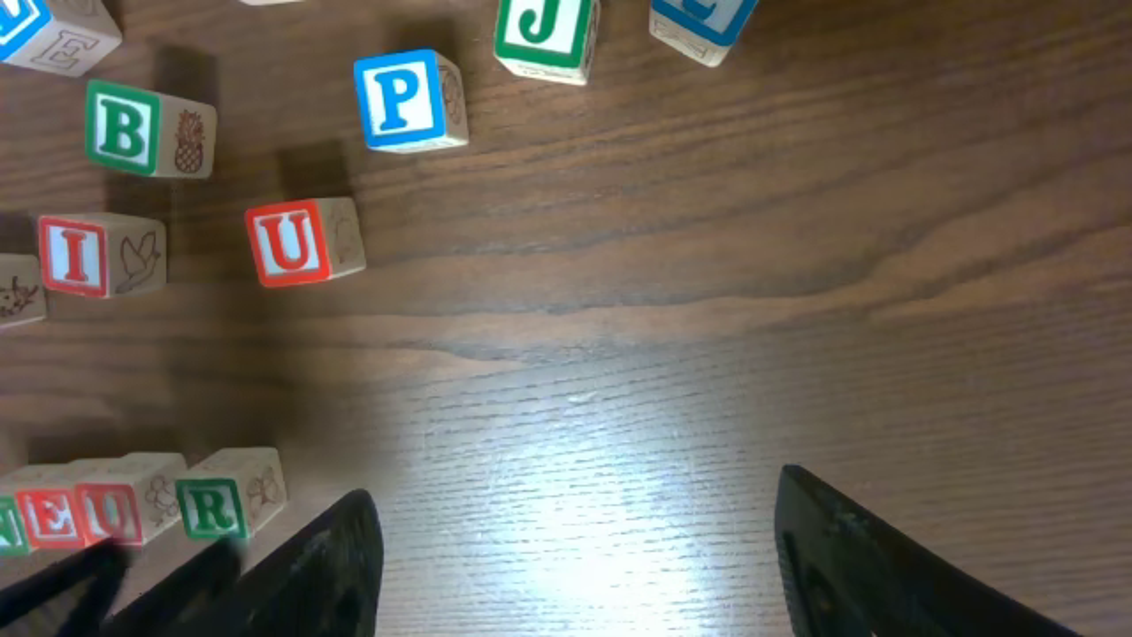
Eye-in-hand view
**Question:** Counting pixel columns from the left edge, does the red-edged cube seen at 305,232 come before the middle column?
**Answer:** yes

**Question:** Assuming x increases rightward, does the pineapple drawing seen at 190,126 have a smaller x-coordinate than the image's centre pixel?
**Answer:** yes

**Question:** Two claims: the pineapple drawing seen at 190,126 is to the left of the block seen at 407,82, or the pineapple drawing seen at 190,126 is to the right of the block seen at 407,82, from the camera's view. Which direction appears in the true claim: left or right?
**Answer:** left

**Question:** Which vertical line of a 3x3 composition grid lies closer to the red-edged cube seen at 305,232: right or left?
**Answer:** left

